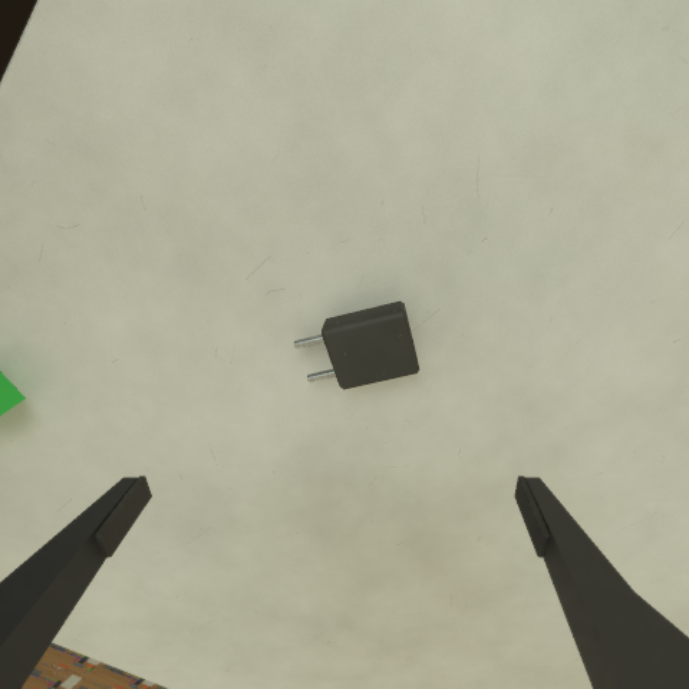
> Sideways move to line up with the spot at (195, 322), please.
3 inches to the left, approximately.
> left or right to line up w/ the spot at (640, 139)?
Should be right.
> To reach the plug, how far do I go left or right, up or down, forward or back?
The fingertips need to go 0 inches to the right, 0 inches up and 3 inches forward.
